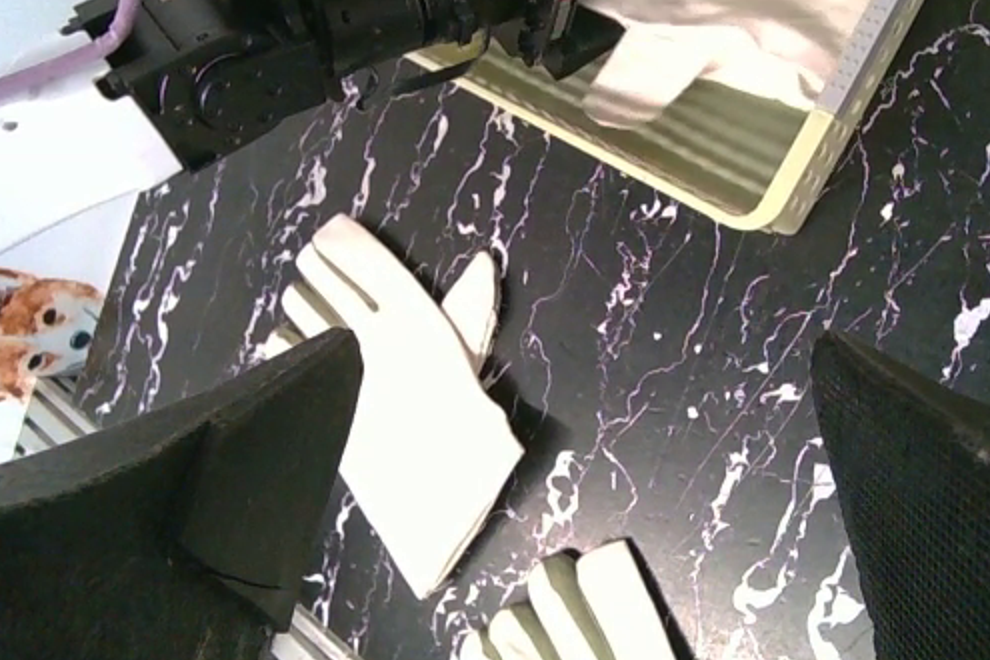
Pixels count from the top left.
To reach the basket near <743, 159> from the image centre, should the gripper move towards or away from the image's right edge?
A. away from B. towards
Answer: B
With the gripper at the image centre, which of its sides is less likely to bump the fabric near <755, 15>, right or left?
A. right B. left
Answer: B
